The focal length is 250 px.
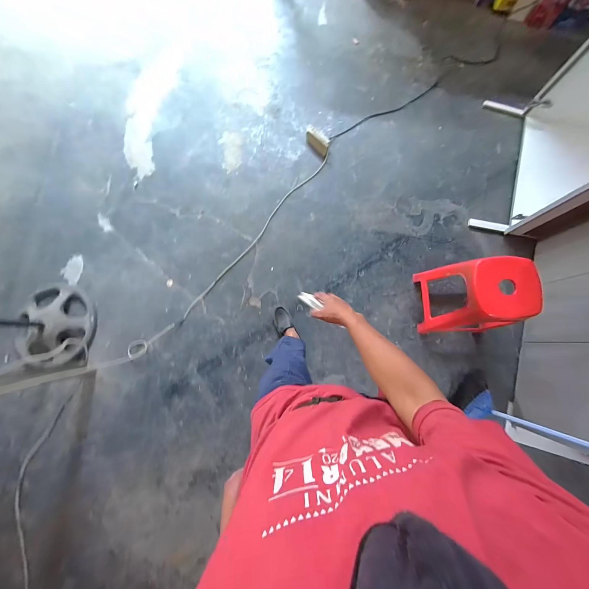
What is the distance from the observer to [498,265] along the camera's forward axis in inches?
38.21

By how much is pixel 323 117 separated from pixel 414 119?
602mm

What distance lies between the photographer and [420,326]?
1363mm

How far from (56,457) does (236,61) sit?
2.706 m

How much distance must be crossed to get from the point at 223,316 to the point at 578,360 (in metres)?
1.535

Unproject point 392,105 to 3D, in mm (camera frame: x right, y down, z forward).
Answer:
(646, -1245, 1674)

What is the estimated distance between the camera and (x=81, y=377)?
141.4 centimetres

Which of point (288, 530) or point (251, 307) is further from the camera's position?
point (251, 307)

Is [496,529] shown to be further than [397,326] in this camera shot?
No

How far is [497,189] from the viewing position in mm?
1475

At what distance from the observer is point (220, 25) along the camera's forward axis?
1.846 meters

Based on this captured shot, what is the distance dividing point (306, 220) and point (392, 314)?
0.728 metres

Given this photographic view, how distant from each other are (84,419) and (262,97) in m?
2.222

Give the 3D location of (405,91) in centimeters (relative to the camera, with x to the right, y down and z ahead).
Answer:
(72.3, -132.5, 165.5)

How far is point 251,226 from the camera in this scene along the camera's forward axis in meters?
1.512

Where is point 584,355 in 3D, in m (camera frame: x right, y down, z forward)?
(1.034, 0.219, 0.906)

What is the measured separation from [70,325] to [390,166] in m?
2.106

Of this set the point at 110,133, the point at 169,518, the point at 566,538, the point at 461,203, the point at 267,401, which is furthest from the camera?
the point at 110,133

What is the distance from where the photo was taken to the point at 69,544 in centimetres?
129.7

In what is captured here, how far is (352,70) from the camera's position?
1.592m

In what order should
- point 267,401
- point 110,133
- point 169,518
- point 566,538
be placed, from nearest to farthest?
point 566,538
point 267,401
point 169,518
point 110,133

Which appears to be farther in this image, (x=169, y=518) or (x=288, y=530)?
(x=169, y=518)

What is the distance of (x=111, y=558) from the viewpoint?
1.244m
